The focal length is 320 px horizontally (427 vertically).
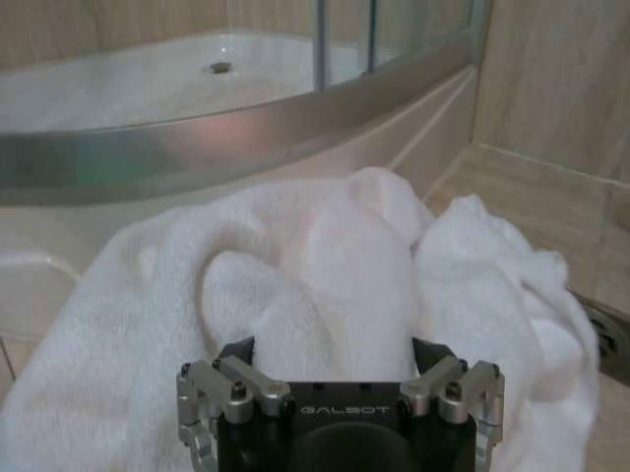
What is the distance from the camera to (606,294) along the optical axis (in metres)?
0.395

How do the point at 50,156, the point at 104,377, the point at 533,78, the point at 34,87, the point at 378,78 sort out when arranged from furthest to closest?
the point at 34,87 → the point at 533,78 → the point at 378,78 → the point at 50,156 → the point at 104,377

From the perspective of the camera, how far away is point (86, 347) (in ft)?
0.720

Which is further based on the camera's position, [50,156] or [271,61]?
[271,61]

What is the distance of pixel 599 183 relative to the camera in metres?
0.569

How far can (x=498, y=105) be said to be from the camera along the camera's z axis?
0.636 meters

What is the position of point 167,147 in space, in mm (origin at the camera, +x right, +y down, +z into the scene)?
(-157, -75, 334)

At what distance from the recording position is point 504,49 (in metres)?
0.602

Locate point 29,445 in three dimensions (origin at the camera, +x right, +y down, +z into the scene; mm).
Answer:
(-177, 94, 197)

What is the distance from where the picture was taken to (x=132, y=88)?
792 millimetres

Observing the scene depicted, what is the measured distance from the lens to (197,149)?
0.341 m

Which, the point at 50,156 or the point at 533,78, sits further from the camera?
the point at 533,78

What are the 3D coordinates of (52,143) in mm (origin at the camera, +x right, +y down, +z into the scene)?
(-266, -75, 320)

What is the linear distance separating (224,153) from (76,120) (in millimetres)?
510

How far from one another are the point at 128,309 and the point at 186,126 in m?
0.160

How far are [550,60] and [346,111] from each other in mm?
417

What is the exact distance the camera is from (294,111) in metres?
0.379

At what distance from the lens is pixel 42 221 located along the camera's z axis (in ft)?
1.100

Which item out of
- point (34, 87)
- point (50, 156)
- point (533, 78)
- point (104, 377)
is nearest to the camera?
point (104, 377)

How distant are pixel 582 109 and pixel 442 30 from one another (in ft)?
0.869

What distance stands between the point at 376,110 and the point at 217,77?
55.4 cm

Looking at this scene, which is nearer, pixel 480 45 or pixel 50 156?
pixel 50 156

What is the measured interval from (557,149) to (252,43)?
0.820 m
